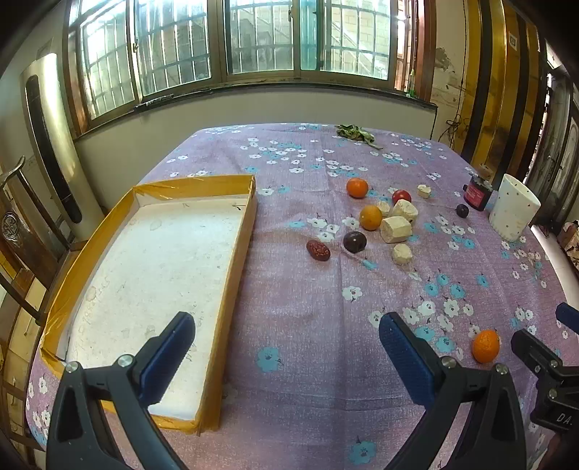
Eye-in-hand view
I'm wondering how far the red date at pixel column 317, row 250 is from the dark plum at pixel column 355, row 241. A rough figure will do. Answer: Around 4 cm.
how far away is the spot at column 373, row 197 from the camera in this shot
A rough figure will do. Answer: Around 34 cm.
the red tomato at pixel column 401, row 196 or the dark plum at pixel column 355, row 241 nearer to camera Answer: The dark plum.
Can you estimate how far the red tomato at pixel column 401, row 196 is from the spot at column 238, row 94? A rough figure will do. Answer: Around 120 cm.
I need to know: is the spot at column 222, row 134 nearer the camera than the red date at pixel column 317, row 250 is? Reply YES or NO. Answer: NO.
